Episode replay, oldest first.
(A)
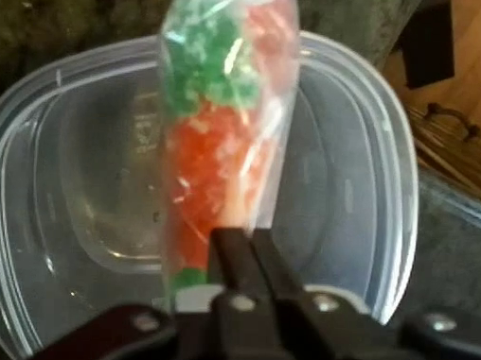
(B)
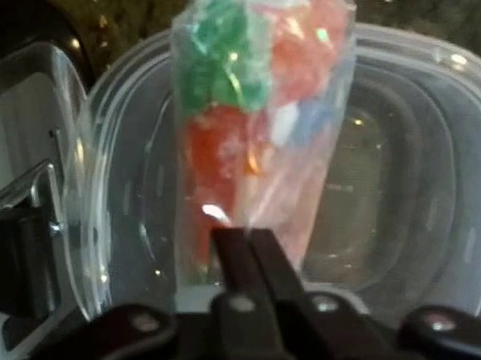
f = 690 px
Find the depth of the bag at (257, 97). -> 170 millimeters.
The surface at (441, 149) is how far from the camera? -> 312 millimeters.
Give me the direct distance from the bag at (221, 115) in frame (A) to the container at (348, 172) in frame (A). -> 125 millimeters.
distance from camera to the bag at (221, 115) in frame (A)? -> 170 millimeters.
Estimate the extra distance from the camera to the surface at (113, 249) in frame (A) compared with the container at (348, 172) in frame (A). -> 48 millimeters.
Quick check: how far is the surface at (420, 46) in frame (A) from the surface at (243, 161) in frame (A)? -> 1065 millimeters.
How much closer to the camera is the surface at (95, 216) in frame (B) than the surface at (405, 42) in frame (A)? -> 889 millimeters.
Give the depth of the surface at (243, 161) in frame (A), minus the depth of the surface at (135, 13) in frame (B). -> -156 millimeters.
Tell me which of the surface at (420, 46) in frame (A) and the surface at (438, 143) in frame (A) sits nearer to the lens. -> The surface at (438, 143) in frame (A).
